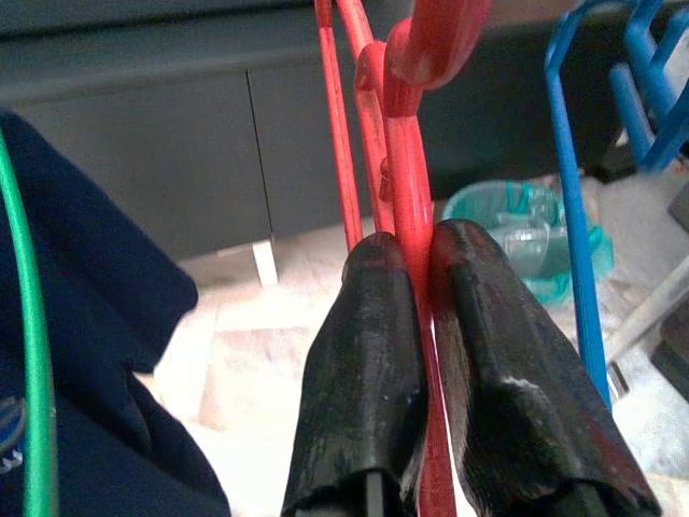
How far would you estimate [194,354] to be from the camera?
2.900ft

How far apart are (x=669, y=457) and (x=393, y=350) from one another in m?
0.97

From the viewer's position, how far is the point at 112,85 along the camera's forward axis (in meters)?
0.53

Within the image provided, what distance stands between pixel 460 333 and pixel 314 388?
2.3 cm

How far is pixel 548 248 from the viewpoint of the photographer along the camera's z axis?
72.4cm

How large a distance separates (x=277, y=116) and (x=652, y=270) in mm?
993

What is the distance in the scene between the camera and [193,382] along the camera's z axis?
84.5 cm

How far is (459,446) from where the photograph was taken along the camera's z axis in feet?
0.23

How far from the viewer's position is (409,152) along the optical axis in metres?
0.09

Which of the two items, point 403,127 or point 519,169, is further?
point 519,169

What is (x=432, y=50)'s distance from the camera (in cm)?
6.6

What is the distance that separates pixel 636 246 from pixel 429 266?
127.4 cm

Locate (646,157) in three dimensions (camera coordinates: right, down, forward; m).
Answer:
(0.121, -0.039, 0.172)

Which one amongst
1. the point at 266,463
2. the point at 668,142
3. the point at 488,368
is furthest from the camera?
the point at 266,463

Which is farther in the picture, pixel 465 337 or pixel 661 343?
pixel 661 343

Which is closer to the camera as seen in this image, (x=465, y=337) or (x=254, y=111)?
(x=465, y=337)

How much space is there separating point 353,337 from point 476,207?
2.693 feet

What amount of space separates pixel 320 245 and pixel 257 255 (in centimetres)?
20.8

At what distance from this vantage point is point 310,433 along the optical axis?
0.06m

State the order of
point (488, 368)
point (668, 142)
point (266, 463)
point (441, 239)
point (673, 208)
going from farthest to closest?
point (673, 208) > point (266, 463) > point (668, 142) > point (441, 239) > point (488, 368)

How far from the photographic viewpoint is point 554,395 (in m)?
0.06

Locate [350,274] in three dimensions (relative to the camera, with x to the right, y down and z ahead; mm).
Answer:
(1, 4, 79)

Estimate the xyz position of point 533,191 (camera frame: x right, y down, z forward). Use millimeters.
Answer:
(363, -121, 827)
